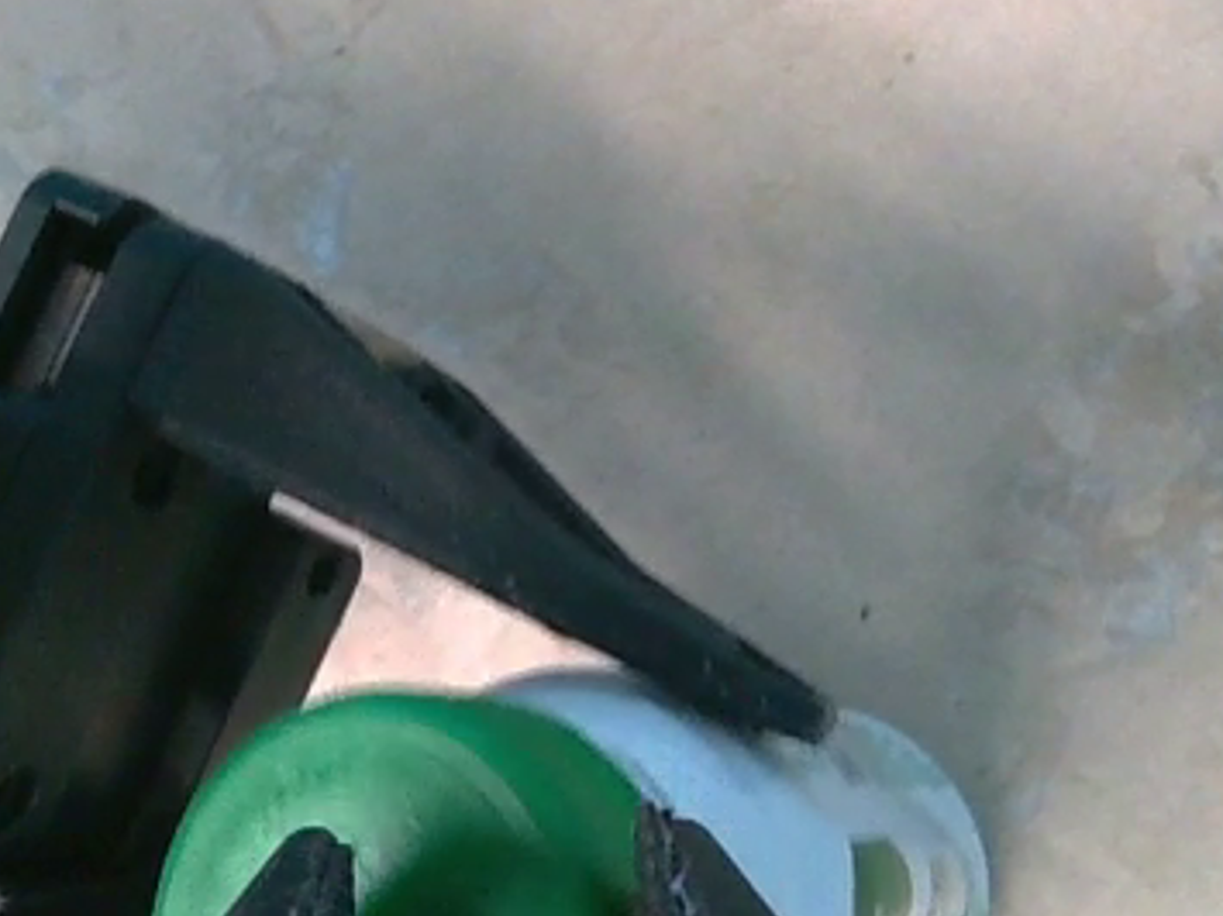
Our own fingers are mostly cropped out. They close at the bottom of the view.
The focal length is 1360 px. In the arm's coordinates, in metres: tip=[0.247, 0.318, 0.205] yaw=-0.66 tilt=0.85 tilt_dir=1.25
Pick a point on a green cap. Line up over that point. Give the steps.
Green cap: at (487, 824)
Spot straight below the gripper: (506, 898)
Offset right in the picture: about -0.001 m
Offset up in the picture: about 0.005 m
Picture right, in the arm's axes = (cos(yaw), sin(yaw)) = (cos(-0.66), sin(-0.66)) = (0.790, -0.613)
Picture up, in the arm's axes = (-sin(yaw), cos(yaw)) = (0.613, 0.790)
Move = offset right * picture right + offset up * picture up = -0.001 * (0.790, -0.613) + 0.005 * (0.613, 0.790) = (0.002, 0.005) m
New position = tip + move = (0.247, 0.318) + (0.002, 0.005) = (0.249, 0.323) m
Distance to move = sqrt(0.002^2 + 0.005^2) = 0.005 m
Lined up before the move (within 0.02 m)? 0.005 < 0.02, so yes
